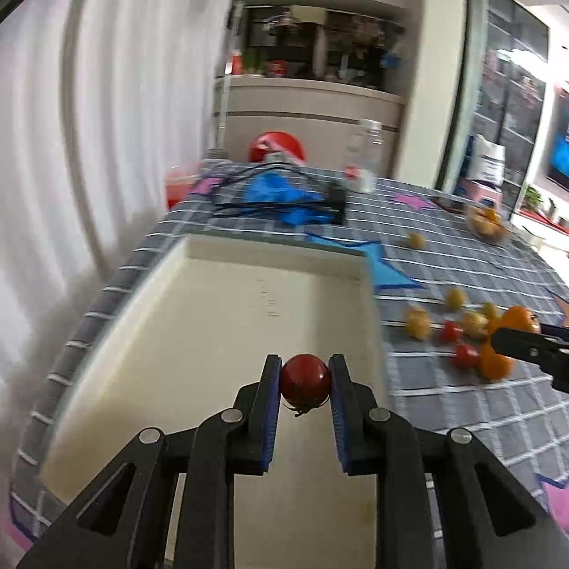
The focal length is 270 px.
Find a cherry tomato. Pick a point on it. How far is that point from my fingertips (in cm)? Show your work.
Where the fingertips would meet: at (302, 366), depth ~ 13.1 cm
Cherry tomato: at (305, 384), depth ~ 10.6 cm
Ahead = object depth - fingertip depth = 10.6 - 13.1 = -2.5 cm
Right of the fingertips ~ 0.1 cm
Down from the fingertips ~ 0.1 cm
Total distance = sqrt(ahead**2 + right**2 + down**2) = sqrt((-2.5)**2 + 0.1**2 + 0.1**2) = 2.5 cm
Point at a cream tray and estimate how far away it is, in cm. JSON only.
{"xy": [204, 312], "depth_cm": 24.1}
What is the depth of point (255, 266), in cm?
30.2
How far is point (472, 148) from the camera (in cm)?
135.6
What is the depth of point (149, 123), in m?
0.661
